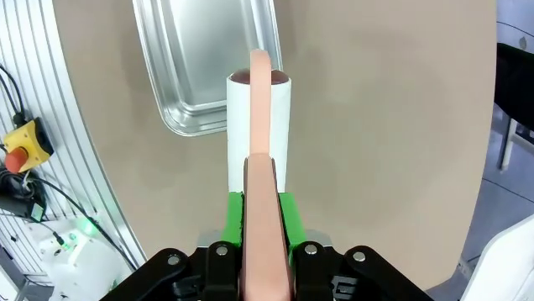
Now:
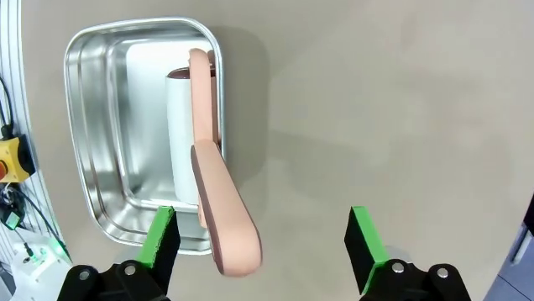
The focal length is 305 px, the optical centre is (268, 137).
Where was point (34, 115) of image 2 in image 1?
[75, 62]
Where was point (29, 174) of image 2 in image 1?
[49, 155]
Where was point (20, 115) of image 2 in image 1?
[32, 100]
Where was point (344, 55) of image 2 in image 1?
out of view
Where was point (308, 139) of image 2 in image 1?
[322, 22]
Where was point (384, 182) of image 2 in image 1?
[382, 48]
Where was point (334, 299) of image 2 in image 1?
[367, 165]
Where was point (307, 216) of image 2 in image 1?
[333, 86]
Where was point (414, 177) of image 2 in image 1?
[402, 42]
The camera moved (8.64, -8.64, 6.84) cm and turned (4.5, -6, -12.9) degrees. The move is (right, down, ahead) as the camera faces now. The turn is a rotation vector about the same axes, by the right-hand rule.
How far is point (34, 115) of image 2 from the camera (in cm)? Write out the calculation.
In image 1: (75, 62)
Lens distortion: too large to triangulate
Depth ≈ 27.0 cm
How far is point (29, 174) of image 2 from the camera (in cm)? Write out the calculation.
In image 1: (49, 155)
Lens distortion: too large to triangulate
Depth ≈ 44.9 cm
